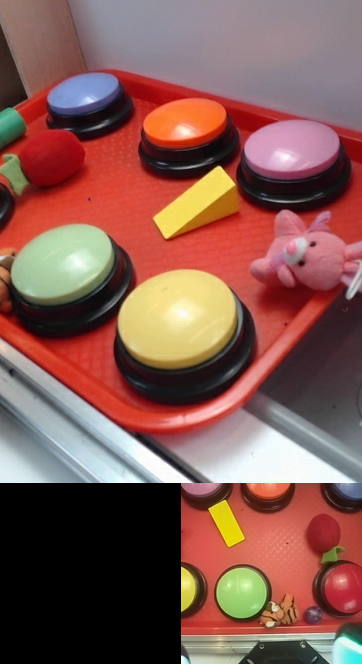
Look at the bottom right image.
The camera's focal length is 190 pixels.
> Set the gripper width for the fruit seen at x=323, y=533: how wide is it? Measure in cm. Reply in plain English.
The estimated width of the fruit seen at x=323, y=533 is 4.9 centimeters.
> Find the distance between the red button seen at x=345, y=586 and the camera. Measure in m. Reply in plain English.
The camera sees the red button seen at x=345, y=586 at a depth of 0.265 meters.
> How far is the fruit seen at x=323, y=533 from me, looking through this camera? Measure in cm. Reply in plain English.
The fruit seen at x=323, y=533 lies at roughly 26.2 centimeters from the camera.
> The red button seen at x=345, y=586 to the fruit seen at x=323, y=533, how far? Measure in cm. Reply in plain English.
The distance separating the red button seen at x=345, y=586 and the fruit seen at x=323, y=533 is roughly 8.1 centimeters.
